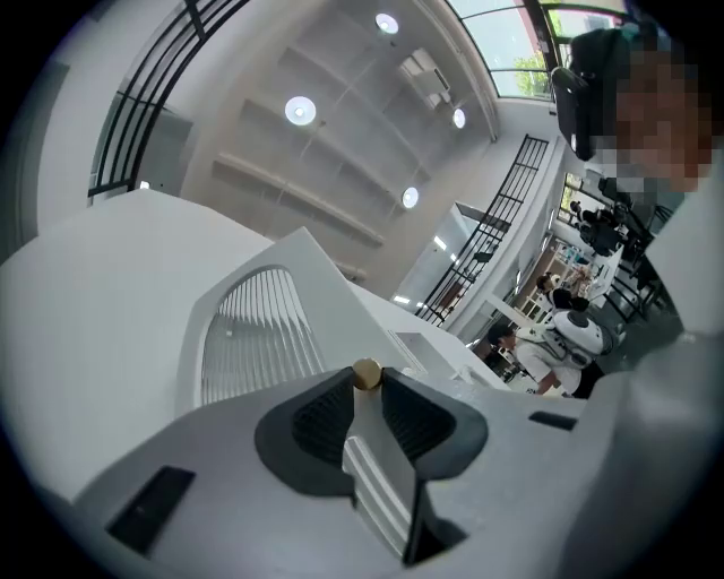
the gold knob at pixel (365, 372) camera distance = 0.103 m
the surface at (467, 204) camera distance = 4.741 m
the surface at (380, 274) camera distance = 6.345 m
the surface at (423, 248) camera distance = 5.487 m
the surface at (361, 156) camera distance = 4.010 m
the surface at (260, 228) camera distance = 3.962 m
